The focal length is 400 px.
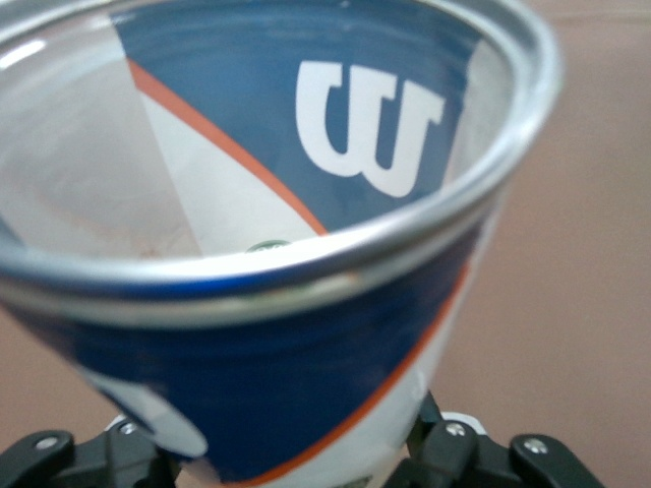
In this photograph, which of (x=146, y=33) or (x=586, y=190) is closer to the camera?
(x=146, y=33)

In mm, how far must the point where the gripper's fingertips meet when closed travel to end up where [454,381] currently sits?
108

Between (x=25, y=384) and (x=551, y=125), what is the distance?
506 mm

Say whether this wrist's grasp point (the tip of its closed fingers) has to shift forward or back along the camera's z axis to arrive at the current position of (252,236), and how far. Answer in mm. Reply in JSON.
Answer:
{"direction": "forward", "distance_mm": 47}

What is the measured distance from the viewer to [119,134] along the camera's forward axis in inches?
7.47

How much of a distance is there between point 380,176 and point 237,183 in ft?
0.270

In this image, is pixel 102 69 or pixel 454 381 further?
pixel 454 381

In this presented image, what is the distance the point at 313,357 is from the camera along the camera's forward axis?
102mm

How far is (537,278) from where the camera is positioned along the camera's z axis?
0.282m

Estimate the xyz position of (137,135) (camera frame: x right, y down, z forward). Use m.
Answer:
(-0.093, -0.055, 0.191)

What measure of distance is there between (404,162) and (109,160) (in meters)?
0.157

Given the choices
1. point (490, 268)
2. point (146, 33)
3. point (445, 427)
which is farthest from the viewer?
point (490, 268)

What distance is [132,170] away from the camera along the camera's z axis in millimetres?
193

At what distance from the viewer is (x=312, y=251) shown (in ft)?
0.397

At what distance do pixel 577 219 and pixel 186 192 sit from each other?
0.303 metres

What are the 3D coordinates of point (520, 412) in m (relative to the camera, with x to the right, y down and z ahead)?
(0.107, 0.092, 0.218)

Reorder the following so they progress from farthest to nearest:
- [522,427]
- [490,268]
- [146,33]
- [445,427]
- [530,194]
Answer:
1. [530,194]
2. [490,268]
3. [522,427]
4. [146,33]
5. [445,427]

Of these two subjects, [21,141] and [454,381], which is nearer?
[21,141]

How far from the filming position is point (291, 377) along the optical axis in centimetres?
9.9

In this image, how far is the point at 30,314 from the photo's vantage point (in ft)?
0.495

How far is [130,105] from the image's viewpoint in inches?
7.38

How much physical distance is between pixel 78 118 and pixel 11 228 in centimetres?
6.1

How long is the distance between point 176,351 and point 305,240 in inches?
4.84

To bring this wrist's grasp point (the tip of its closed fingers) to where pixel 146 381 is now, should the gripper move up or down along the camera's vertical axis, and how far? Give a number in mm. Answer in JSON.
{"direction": "up", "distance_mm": 24}

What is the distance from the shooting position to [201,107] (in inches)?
7.62

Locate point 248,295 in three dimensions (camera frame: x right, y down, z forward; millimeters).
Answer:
(-22, 13, 109)

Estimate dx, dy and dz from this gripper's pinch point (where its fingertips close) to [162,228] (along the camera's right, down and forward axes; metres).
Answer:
(-0.074, -0.072, 0.035)
